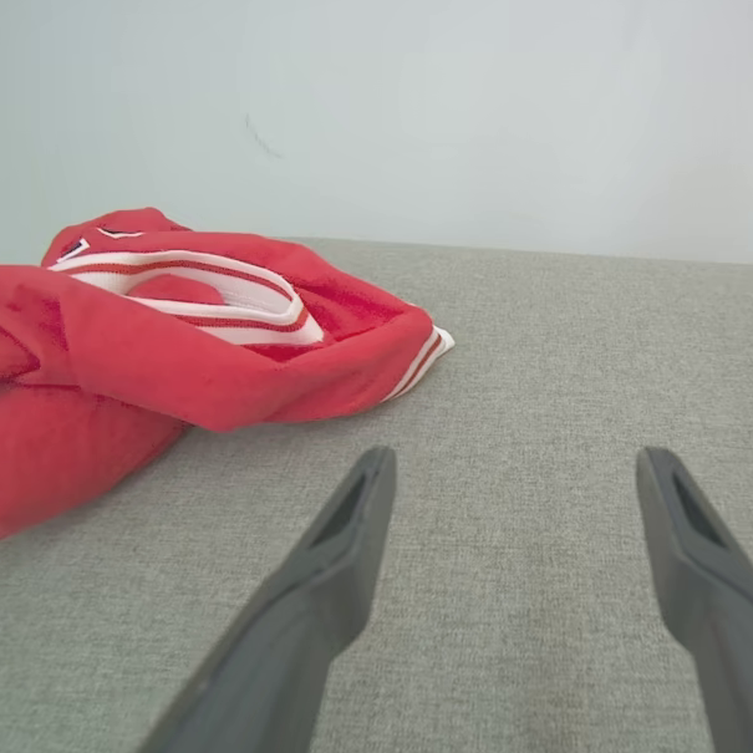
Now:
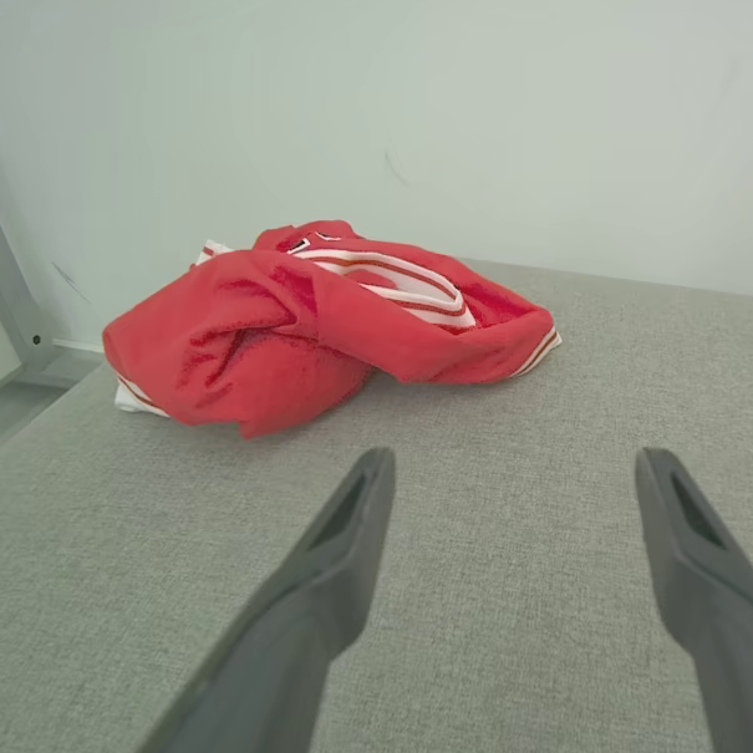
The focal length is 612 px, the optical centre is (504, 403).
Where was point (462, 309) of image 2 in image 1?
[300, 320]
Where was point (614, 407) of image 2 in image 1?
[522, 430]
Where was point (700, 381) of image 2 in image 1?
[629, 381]
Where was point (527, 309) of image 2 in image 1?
[397, 309]
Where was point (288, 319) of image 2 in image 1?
[29, 364]
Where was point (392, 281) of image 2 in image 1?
[211, 289]
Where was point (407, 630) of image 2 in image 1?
out of view
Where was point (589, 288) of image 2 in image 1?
[493, 266]
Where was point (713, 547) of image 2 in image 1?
on the gripper
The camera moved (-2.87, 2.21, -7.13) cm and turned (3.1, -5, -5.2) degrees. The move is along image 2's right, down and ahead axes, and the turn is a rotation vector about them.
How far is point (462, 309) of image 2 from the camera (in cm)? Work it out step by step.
Match in image 1: (300, 320)
Lens distortion: small
Without the rotation = (300, 320) rotated by (-3.1, 5, 5.2) degrees = (365, 340)
Disparity in x = 365 - 462 = -97 px
Pixels from centre = 365 - 504 = -139 px
Depth = (focal length * move right - pixels from centre * move ahead) / disparity = (612 * (-2.87) - (-139) * (-7.13)) / (-97) = (-1756.44 - 991.07) / (-97) = -2747.51 / (-97) = 28.3 cm
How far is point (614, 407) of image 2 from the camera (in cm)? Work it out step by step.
Match in image 1: (522, 430)
Lens distortion: small
Without the rotation = (522, 430) rotated by (-3.1, 5, 5.2) degrees = (572, 468)
Disparity in y = 468 - 407 = 61 px
Pixels from centre = 468 - 403 = 65 px
Depth = (focal length * move down - pixels from centre * move ahead) / disparity = (612 * 2.21 - 65 * (-7.13)) / 61 = (1352.52 - (-463.45)) / 61 = 1815.97 / 61 = 29.8 cm
